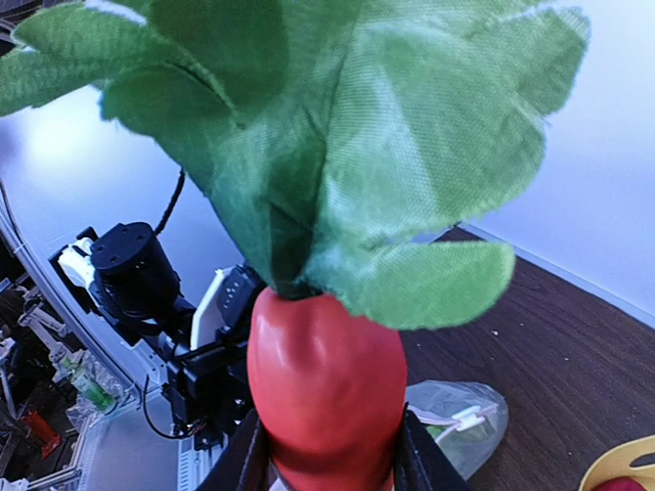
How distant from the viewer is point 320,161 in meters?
0.062

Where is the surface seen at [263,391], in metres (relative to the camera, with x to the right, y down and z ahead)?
(-0.016, 0.034, 0.074)

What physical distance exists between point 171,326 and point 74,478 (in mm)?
866

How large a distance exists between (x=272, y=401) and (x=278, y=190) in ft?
0.152

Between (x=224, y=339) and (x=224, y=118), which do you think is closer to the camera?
(x=224, y=118)

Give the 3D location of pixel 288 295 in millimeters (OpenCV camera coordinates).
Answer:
(-10, 11, 74)

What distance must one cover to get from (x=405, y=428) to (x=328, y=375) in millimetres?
32

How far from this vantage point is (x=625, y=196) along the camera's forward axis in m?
0.371

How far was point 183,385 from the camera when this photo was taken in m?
0.197

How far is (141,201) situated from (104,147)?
0.487ft

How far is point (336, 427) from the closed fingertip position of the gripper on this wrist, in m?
0.026

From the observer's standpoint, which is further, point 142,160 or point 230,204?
point 142,160

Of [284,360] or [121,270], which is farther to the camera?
[121,270]

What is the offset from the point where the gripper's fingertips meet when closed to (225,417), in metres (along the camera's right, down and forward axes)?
(-0.078, 0.070, 0.126)

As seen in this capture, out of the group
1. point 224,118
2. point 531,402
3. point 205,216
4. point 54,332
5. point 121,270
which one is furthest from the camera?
point 54,332

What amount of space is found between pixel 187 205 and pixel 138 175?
5.19 inches

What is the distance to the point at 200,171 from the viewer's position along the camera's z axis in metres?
0.064

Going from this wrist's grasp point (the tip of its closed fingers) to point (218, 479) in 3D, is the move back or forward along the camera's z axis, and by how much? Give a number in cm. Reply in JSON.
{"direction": "back", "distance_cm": 3.4}

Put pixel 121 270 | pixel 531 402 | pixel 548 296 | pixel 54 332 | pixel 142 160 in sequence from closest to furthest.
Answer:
pixel 121 270
pixel 531 402
pixel 548 296
pixel 142 160
pixel 54 332

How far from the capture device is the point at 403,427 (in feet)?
0.272

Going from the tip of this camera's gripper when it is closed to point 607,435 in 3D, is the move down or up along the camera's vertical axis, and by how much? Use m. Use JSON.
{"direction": "down", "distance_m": 0.186}

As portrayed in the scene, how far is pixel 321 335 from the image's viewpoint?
0.070 meters

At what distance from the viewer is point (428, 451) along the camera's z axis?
0.068 m

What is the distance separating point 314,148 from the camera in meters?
0.061

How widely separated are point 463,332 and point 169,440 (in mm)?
665

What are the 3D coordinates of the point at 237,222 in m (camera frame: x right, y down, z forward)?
(-0.019, -0.004, 0.067)

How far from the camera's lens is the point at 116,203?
0.669 metres
